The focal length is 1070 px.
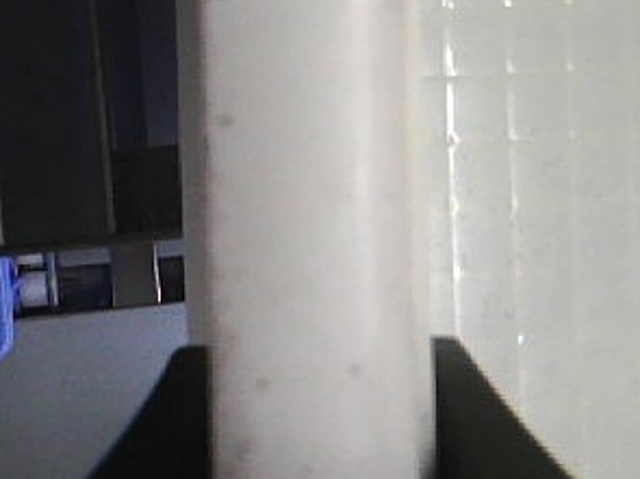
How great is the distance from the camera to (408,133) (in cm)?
9.2

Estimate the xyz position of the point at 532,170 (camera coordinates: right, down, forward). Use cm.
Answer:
(6.0, -2.0, 30.3)

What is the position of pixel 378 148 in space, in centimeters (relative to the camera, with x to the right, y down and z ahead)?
(0.5, -0.8, 8.9)

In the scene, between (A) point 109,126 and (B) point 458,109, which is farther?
(A) point 109,126

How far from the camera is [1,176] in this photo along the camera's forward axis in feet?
1.144

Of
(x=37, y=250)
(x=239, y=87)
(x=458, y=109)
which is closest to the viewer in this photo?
(x=239, y=87)

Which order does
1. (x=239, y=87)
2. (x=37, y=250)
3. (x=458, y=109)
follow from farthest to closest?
(x=37, y=250) > (x=458, y=109) > (x=239, y=87)

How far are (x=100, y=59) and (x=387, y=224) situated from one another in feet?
0.922

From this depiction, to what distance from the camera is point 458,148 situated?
300 millimetres

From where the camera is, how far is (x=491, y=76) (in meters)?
0.299

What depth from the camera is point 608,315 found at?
1.010 feet

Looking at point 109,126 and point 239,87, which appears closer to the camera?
point 239,87

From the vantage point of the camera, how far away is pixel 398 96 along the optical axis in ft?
0.294

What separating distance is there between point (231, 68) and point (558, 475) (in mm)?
43

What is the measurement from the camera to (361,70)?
0.288 feet

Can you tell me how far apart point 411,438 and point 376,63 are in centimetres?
3.1

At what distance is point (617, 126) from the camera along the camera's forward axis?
30.5 centimetres

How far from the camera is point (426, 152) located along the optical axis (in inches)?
11.79

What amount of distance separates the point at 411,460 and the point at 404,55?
0.111ft

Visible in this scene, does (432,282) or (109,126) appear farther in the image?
(109,126)

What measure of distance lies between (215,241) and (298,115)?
0.49 inches

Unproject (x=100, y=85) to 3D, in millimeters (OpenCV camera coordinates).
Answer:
(-73, -51, 352)

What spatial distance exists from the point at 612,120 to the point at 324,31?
0.765 ft
